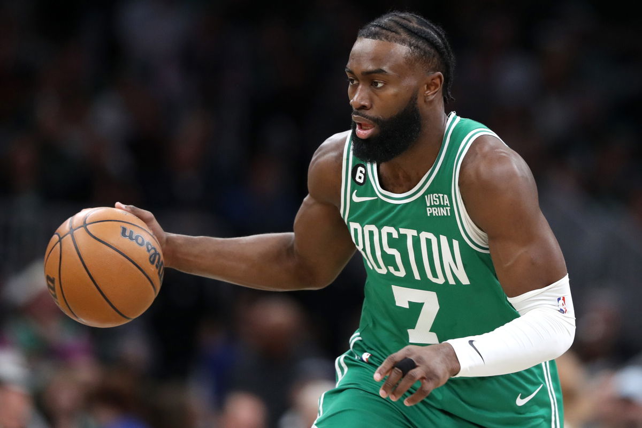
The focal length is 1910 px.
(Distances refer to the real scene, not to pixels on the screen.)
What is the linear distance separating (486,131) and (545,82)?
16.7 meters

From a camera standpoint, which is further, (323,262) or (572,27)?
(572,27)

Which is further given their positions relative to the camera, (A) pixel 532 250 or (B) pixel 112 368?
(B) pixel 112 368

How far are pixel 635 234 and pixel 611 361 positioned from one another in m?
2.87

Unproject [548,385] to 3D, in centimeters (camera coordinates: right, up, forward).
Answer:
(107, -81, 904)

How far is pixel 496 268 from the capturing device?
8.27 metres

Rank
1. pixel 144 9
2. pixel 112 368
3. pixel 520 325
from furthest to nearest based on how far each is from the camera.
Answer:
pixel 144 9 > pixel 112 368 > pixel 520 325

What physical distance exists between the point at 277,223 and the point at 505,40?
570 centimetres

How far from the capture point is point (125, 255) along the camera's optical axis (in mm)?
9008

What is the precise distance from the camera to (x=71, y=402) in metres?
16.3

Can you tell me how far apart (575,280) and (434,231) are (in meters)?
14.2

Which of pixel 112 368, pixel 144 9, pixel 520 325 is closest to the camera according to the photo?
pixel 520 325

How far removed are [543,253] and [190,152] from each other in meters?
13.6

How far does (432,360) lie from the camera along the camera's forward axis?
709 centimetres

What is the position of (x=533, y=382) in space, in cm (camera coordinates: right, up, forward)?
(99, -78, 888)

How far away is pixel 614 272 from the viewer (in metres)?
22.5

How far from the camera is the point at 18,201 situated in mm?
19594

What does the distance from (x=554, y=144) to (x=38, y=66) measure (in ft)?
21.8

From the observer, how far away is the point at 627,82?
2642 centimetres

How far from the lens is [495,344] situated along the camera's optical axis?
7707 millimetres

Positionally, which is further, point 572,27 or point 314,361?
point 572,27

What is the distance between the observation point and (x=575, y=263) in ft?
74.2

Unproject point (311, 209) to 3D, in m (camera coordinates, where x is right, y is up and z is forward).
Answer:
(-0.05, 0.02, 9.84)
